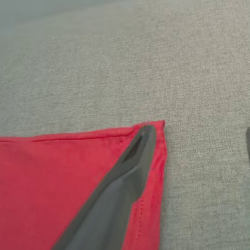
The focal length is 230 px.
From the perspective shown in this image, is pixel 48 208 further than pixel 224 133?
Yes

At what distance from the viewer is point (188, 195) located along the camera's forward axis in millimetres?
138

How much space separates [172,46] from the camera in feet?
0.711

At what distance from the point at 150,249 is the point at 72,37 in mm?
251

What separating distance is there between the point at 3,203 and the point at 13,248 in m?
0.034

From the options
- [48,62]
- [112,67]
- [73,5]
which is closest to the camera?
[112,67]

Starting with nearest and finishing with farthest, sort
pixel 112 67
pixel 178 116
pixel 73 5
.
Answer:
pixel 178 116, pixel 112 67, pixel 73 5

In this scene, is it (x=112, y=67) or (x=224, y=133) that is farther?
(x=112, y=67)

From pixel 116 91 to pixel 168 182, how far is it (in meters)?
0.096

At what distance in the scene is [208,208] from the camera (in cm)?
13.0

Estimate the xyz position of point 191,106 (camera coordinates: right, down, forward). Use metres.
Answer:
(0.050, -0.014, 0.170)

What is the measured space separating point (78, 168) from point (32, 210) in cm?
3.9

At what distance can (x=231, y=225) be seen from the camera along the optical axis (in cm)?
12.0

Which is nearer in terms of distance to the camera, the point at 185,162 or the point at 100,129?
the point at 185,162

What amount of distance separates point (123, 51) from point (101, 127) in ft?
0.299

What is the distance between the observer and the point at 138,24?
26.4 centimetres

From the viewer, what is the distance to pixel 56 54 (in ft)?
0.910

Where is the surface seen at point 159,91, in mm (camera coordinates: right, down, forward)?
(28, -28, 189)

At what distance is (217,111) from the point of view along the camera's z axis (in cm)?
15.8

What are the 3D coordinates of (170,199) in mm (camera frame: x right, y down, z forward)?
(28, 46, 142)

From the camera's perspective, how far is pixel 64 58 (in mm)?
267

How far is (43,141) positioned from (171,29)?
16.1 cm

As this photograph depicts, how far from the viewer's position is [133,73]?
0.213 meters
